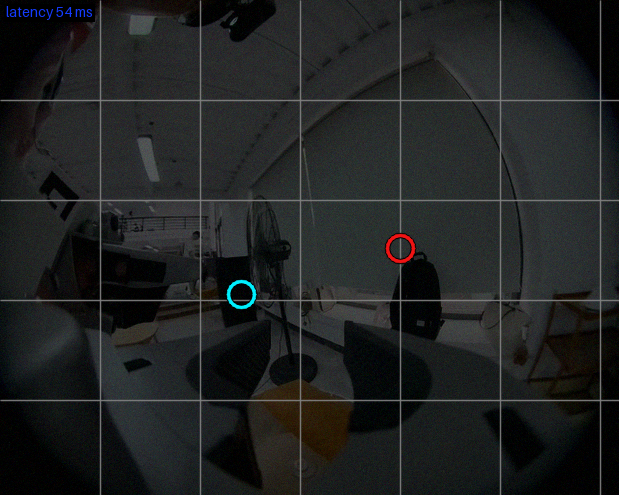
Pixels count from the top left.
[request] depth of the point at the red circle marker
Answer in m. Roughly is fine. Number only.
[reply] 0.9
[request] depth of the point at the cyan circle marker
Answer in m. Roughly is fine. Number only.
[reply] 1.5
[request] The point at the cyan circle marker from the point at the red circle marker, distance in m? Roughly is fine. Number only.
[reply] 1.6
